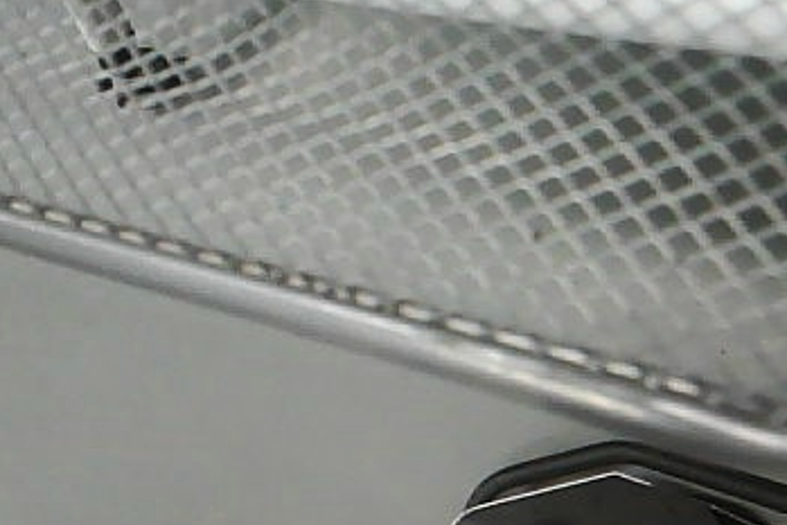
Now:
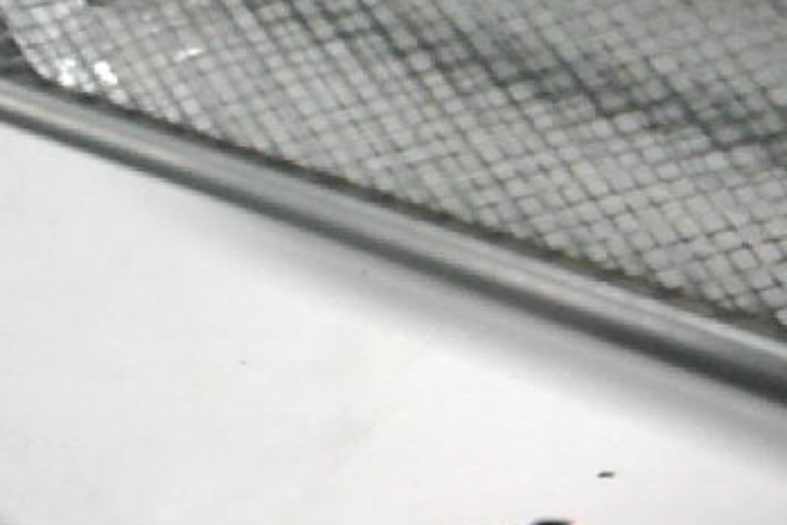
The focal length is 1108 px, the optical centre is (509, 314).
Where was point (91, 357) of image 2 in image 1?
out of view
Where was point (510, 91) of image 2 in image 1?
out of view
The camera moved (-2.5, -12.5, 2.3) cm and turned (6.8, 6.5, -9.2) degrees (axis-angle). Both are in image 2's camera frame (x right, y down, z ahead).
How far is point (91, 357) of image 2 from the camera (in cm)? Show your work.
Match in image 1: out of view, so can't triangulate
Depth by eye ≈ 24.4 cm
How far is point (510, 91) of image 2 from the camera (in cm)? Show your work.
Match in image 1: out of view, so can't triangulate
Depth by eye ≈ 22.2 cm
